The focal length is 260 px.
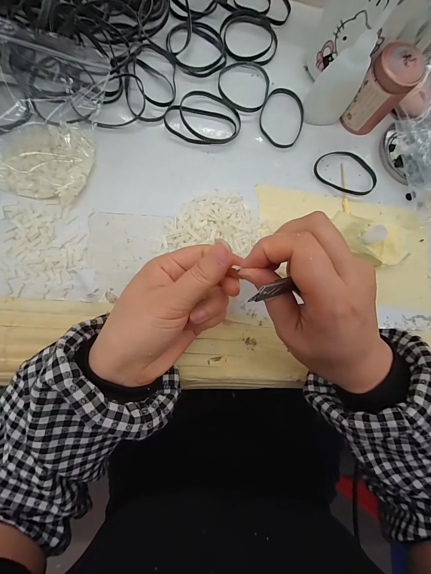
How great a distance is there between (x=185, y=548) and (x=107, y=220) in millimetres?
442

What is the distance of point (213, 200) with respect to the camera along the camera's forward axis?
257mm

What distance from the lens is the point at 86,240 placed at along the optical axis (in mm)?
239

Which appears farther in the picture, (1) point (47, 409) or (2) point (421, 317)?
(2) point (421, 317)

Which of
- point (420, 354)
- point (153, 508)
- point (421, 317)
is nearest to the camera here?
point (420, 354)

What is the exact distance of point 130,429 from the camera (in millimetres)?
169

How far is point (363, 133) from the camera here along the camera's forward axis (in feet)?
0.965

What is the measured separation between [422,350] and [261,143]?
24.0 cm

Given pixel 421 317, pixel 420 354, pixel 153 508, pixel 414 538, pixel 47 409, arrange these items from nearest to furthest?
pixel 47 409
pixel 420 354
pixel 414 538
pixel 421 317
pixel 153 508

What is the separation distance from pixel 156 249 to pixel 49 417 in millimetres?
153

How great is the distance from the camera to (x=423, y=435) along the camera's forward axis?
0.629 feet

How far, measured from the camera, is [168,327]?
0.548 feet

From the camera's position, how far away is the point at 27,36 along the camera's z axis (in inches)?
8.67

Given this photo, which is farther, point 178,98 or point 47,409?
point 178,98

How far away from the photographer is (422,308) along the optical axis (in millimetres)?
276

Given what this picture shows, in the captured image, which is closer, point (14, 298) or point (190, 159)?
point (14, 298)

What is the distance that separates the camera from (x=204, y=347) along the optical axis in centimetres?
23.7

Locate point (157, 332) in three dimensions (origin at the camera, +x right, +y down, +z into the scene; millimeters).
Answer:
(-37, 29, 165)

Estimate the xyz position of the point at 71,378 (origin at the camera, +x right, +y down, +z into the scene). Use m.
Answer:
(-0.088, 0.056, 0.158)

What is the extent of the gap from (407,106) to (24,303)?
44.4cm

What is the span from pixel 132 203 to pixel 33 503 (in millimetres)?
266

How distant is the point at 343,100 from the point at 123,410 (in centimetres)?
34.5

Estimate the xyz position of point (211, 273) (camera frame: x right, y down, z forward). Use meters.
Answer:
(-0.003, -0.009, 0.167)
